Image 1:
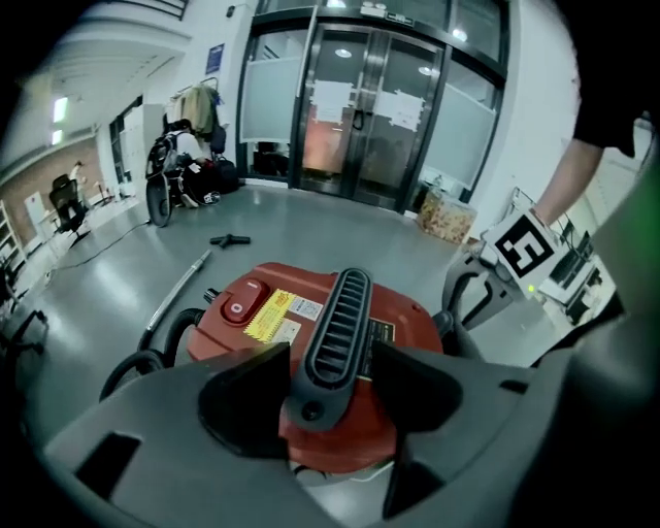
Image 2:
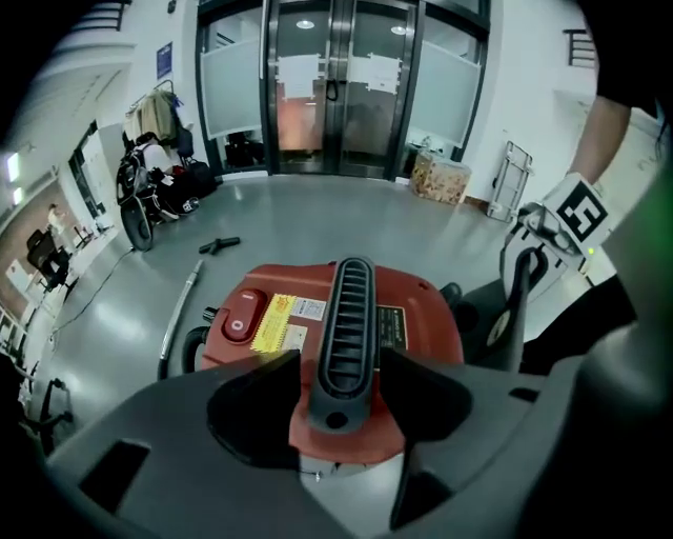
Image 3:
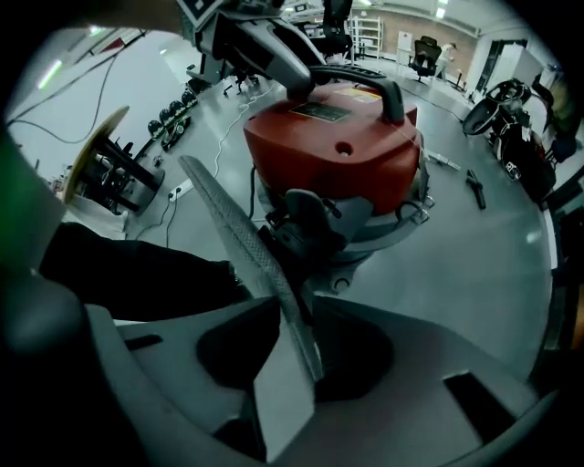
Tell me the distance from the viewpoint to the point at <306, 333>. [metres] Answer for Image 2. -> 0.132 m
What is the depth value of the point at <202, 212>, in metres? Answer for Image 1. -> 1.178 m
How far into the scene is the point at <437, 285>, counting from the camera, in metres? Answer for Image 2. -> 0.753 m
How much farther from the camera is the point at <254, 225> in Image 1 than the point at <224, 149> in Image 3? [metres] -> 0.222 m
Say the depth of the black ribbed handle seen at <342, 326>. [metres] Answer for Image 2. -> 0.092 m
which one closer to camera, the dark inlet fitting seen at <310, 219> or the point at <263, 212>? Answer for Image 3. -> The dark inlet fitting seen at <310, 219>
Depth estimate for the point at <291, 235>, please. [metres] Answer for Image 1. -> 1.095 m
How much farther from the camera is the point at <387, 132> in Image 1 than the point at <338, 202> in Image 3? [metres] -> 1.429 m
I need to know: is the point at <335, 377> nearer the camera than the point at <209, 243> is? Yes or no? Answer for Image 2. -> Yes
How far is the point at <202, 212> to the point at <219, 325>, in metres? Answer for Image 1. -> 1.632 m
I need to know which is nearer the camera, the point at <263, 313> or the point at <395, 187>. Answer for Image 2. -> The point at <263, 313>
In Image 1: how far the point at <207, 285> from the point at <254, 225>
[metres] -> 0.644 m
